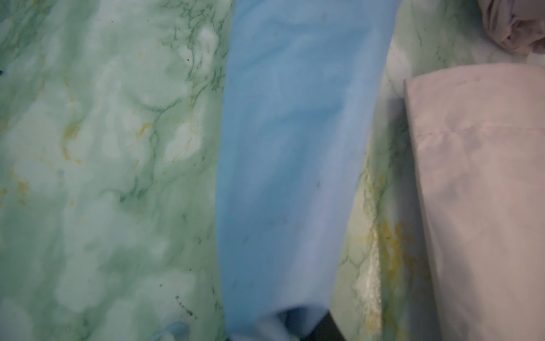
The lateral and vertical move bringing the gripper in line with the smooth pale blue fabric sleeve near 309,49 is 0.01 m right and 0.09 m up.
For the fingertips to be even with the smooth pale blue fabric sleeve near 309,49, the arm must advance 0.05 m.
